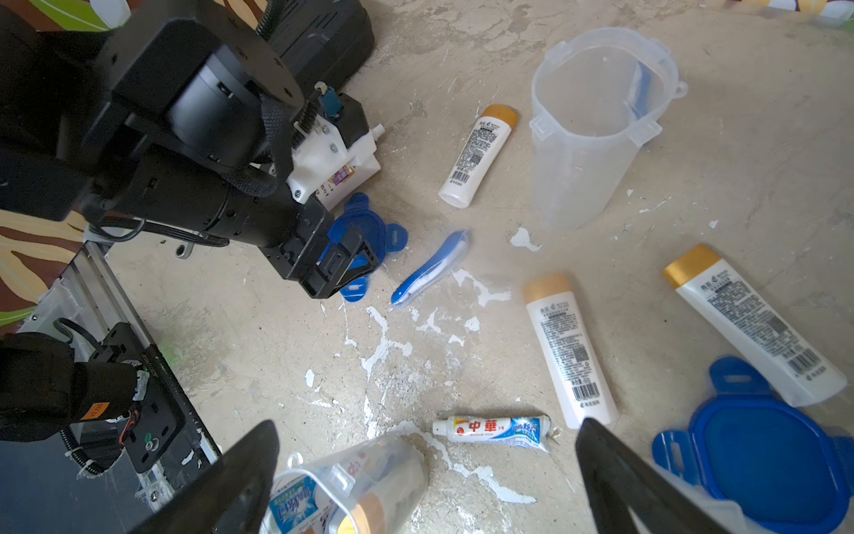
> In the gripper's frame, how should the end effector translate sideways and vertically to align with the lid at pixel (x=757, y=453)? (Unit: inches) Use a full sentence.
The alignment correction needed for the lid at pixel (x=757, y=453) in the gripper's own frame is 9.4 in to the right and 4.8 in down.
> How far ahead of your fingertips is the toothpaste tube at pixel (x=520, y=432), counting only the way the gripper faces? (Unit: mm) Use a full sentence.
Looking down the gripper's axis, the fingertips are behind the toothpaste tube at pixel (x=520, y=432) by 107 mm.
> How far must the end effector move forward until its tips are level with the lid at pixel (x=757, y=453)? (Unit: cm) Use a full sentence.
For the fingertips to be even with the lid at pixel (x=757, y=453), the arm must advance 7.7 cm.
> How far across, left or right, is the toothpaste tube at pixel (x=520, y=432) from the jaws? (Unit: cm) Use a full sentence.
The lateral move that lines the hand up with the toothpaste tube at pixel (x=520, y=432) is 8.0 cm to the right.
